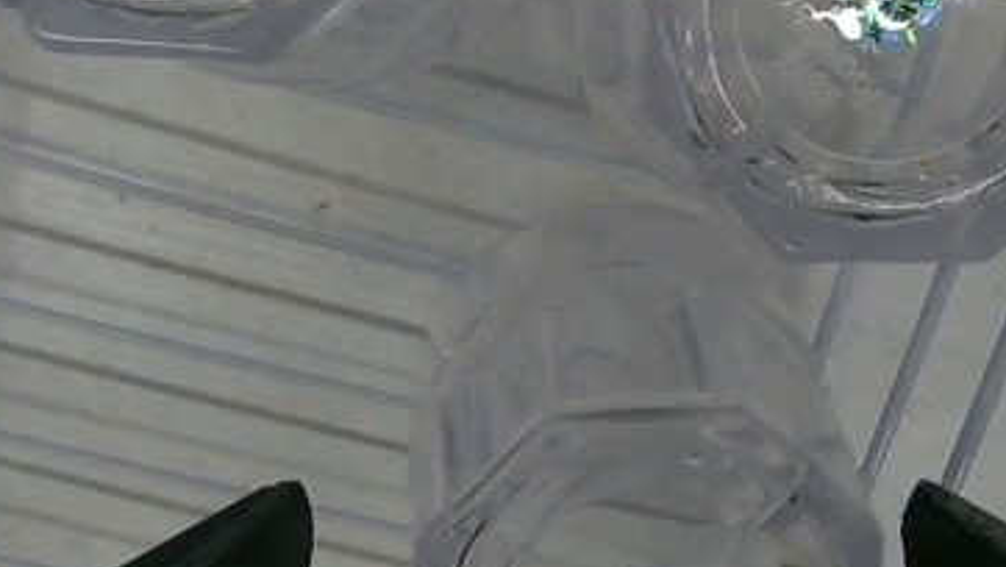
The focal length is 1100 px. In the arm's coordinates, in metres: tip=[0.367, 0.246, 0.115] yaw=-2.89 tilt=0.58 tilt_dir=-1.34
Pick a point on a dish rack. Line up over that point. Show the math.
Dish rack: pixel (34, 304)
Going straight down, the gripper lands at: (598, 468)
Gap right in the image ≈ -0.126 m
Gap up in the image ≈ -0.005 m (measured parallel to the ground, though from here the point appears above the landing spot)
Image right, in the arm's axes = (cos(yaw), sin(yaw)) = (cos(-2.89), sin(-2.89)) = (-0.969, -0.249)
Image up, in the arm's axes = (-sin(yaw), cos(yaw)) = (0.249, -0.969)
Move = gap right × image right + gap up × image up = -0.126 × (-0.969, -0.249) + (-0.005) × (0.249, -0.969) = (0.121, 0.036) m
Goal = tip + move = (0.367, 0.246) + (0.121, 0.036) = (0.488, 0.282) m
Distance to move = √(0.121² + 0.036²) = 0.126 m
Already lined up (within 0.02 m)? 0.126 ≥ 0.02, so no
